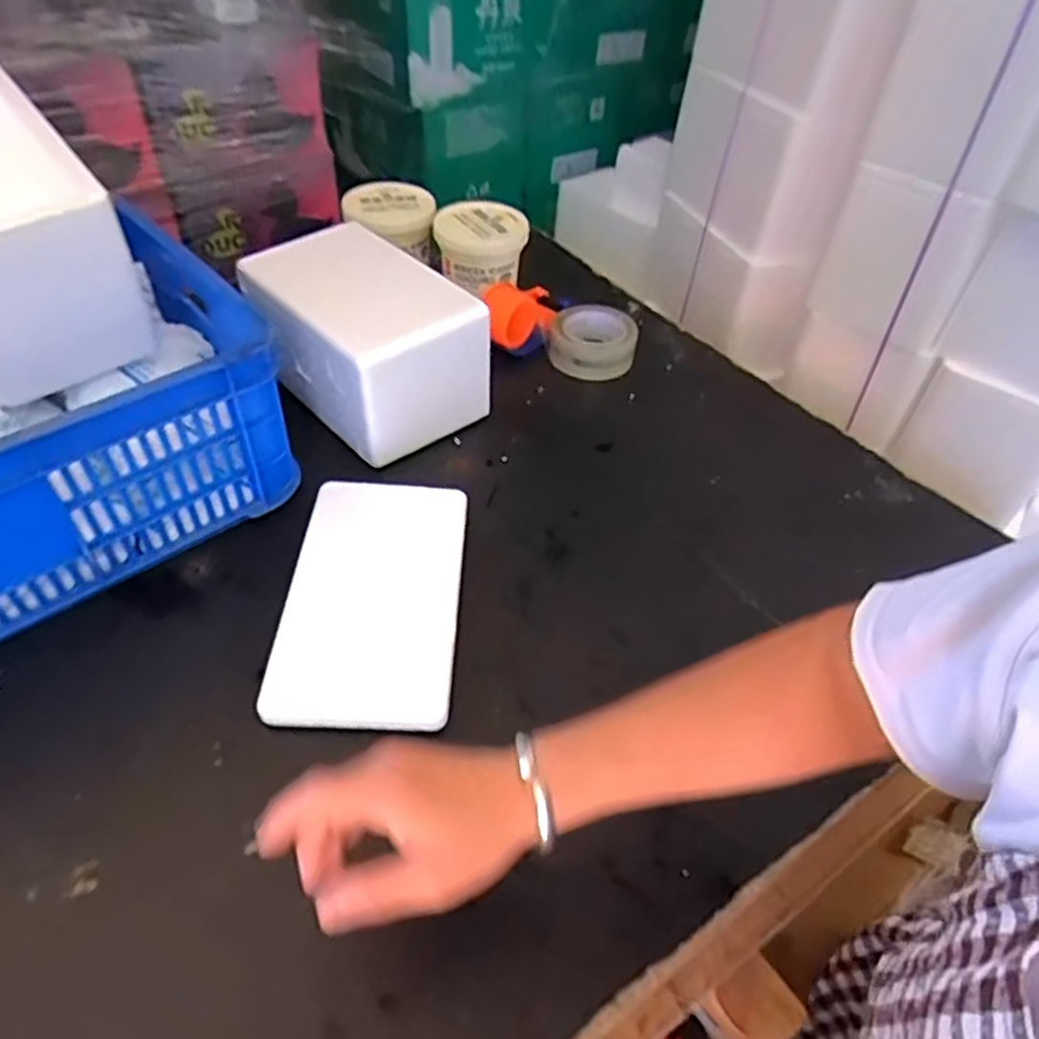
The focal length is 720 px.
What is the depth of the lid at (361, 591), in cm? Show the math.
Opposite edges: (361, 481), (361, 729)
True size ≈ 22.1 cm
Apparent size = 729 − 481 = 248 px
Distance from the camera = focal length × true size / apparent size = 720 × 22.1 / 248 = 64.2 cm
